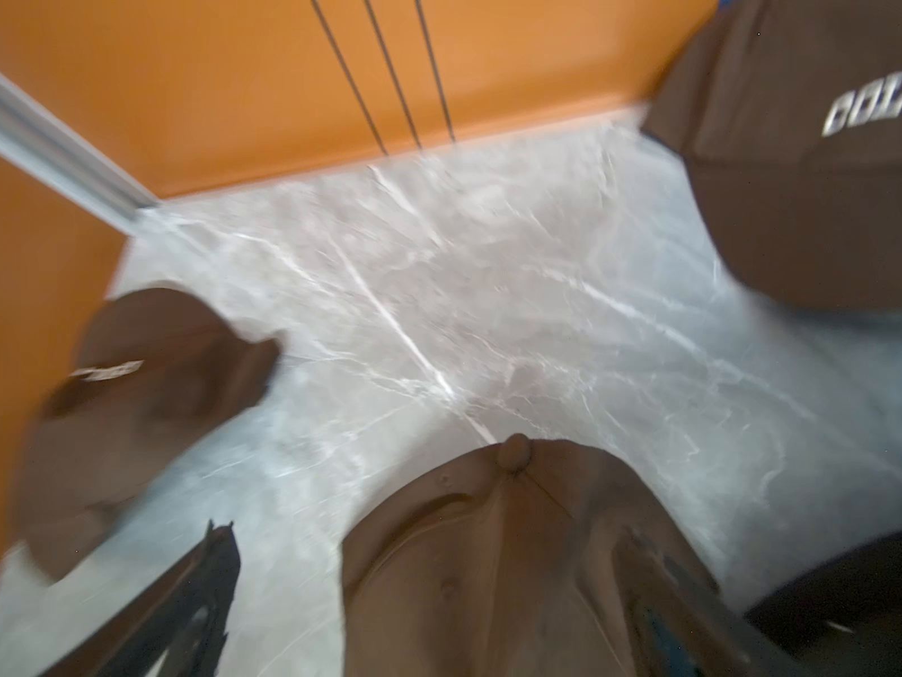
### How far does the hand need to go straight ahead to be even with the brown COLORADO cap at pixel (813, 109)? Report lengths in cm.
It's 19.2 centimetres.

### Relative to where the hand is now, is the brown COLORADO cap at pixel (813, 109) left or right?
Right!

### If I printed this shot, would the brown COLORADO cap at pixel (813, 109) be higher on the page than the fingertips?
Yes.

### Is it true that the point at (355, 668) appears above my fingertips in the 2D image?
No.

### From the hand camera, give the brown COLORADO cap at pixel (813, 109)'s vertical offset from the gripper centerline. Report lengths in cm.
Shift 9.7 centimetres up to line up.

